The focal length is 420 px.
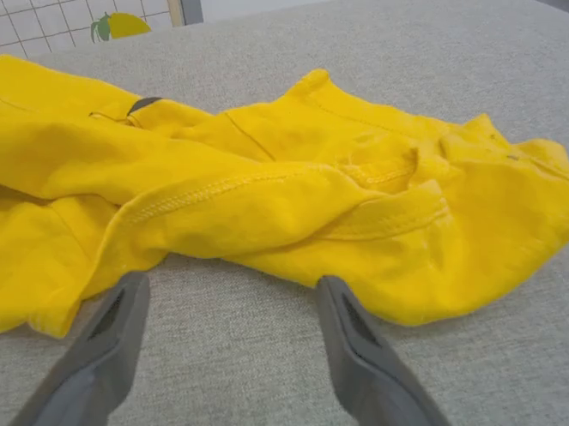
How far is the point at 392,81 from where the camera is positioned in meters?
0.262

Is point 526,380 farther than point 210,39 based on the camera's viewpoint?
No

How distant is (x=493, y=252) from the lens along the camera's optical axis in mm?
147

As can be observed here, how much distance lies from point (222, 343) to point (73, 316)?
5.1cm

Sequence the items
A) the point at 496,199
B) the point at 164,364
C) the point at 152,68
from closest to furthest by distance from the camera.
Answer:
the point at 164,364 → the point at 496,199 → the point at 152,68

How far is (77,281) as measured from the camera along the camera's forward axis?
0.136 m

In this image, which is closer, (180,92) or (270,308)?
(270,308)

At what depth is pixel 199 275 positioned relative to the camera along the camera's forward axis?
0.149 meters

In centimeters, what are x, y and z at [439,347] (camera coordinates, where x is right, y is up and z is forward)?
(5.0, -4.4, 14.3)

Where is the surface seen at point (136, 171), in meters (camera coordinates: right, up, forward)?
(-0.053, 0.015, 0.146)

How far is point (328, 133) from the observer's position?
18.4cm

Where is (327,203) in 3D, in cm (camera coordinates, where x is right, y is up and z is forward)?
(1.3, 0.3, 13.8)

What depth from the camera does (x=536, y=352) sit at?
0.141 meters

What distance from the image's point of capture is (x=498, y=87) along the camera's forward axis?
0.862 ft

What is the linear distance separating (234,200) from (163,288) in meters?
0.043

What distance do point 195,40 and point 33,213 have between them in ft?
0.703

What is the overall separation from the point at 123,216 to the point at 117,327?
0.062 metres

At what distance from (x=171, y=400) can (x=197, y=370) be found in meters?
0.012

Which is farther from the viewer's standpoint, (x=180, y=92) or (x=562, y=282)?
(x=180, y=92)

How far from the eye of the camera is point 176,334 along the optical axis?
0.133 metres

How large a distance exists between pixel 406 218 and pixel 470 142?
0.194ft

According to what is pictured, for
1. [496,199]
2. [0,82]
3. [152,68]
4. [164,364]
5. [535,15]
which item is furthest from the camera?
[535,15]

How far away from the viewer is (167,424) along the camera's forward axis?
0.374 feet
